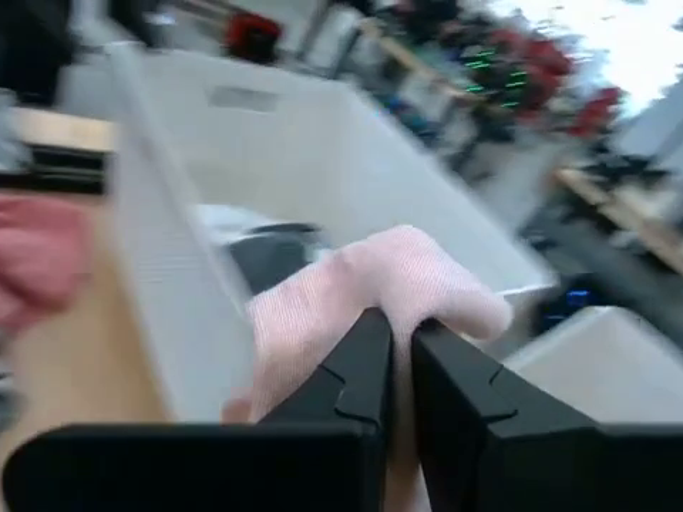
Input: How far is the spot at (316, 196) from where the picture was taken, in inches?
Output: Close to 25.3 inches.
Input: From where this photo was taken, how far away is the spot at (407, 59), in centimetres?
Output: Maybe 318.2 centimetres.
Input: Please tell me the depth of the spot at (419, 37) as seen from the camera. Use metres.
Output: The depth is 3.674 metres.
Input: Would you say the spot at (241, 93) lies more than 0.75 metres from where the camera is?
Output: no
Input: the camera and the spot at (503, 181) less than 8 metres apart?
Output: yes
